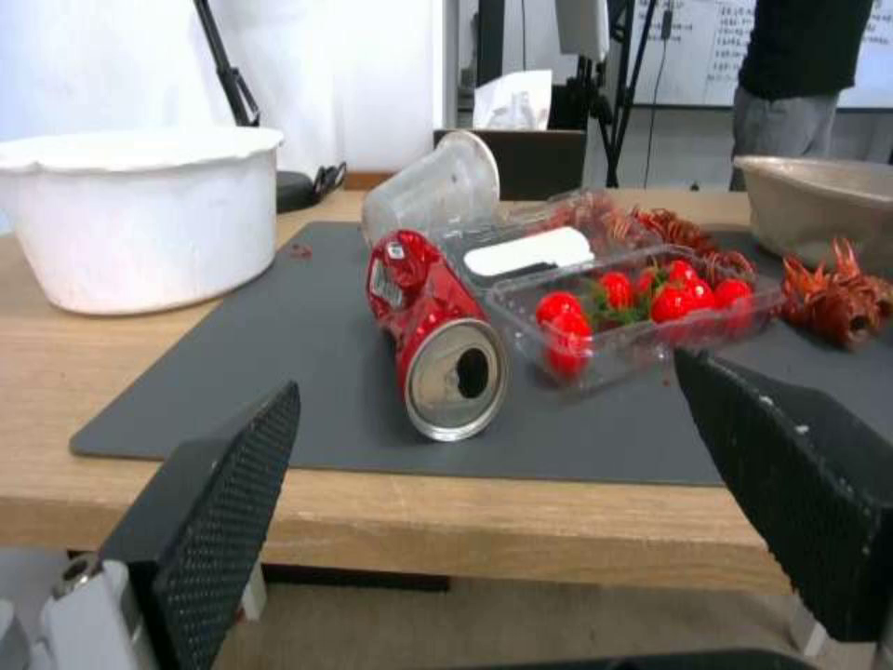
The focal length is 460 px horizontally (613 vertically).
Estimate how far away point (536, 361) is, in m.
0.29
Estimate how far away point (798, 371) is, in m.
0.29
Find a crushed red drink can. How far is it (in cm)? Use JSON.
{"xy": [451, 352], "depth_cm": 22.1}
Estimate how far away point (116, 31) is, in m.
0.76
